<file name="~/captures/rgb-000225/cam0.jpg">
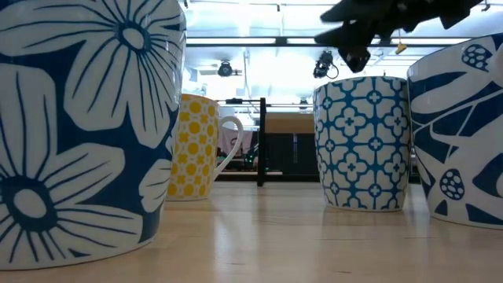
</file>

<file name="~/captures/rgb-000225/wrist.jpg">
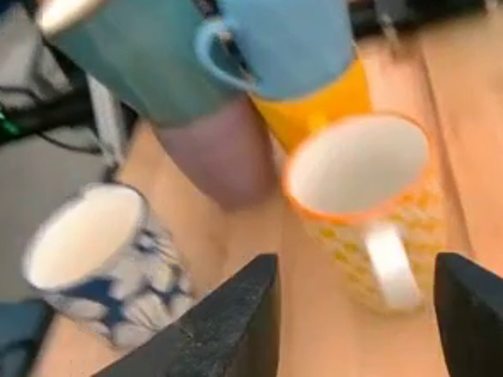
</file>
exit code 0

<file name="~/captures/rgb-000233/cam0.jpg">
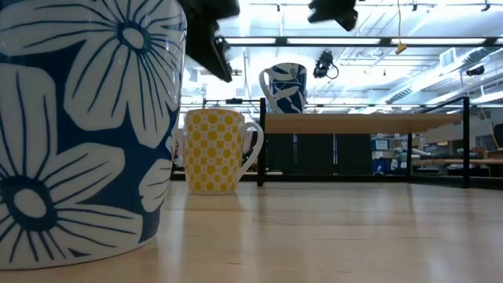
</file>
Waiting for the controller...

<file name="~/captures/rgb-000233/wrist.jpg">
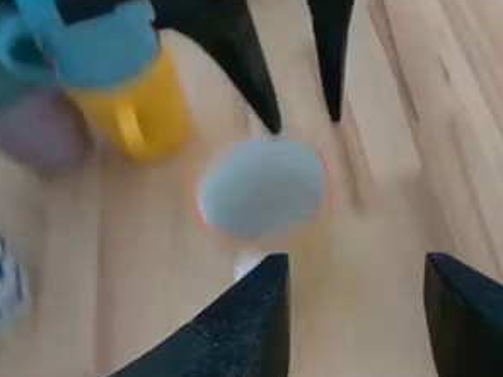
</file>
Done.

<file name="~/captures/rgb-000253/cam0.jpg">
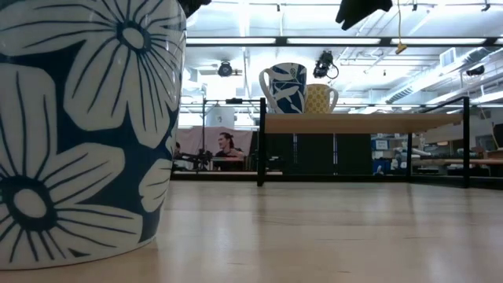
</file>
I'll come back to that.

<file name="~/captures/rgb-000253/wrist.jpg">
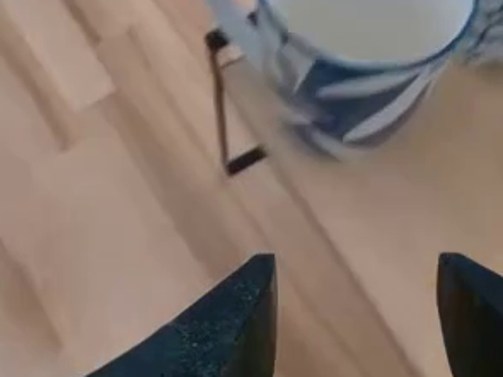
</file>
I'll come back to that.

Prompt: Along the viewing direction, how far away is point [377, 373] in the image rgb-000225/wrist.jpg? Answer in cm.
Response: 32.2

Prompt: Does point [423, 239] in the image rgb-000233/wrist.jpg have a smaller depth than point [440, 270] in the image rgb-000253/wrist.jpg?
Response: Nope

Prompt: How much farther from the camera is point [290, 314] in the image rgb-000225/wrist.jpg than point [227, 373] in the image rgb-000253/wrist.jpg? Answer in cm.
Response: 31.1

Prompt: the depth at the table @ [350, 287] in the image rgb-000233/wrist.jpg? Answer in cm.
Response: 40.2

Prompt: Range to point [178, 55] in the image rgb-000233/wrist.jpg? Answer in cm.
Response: 57.3

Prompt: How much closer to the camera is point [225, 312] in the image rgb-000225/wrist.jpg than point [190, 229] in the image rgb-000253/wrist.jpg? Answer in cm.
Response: 35.8

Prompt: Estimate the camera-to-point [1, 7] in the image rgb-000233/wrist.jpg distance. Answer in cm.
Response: 40.5

